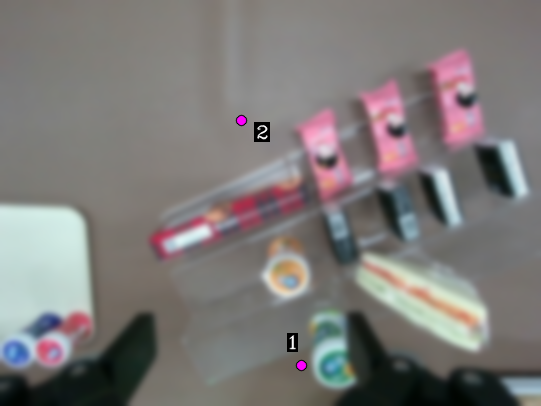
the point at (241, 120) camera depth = 53.9cm
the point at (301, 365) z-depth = 62.4cm
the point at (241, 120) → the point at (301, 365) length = 47.1cm
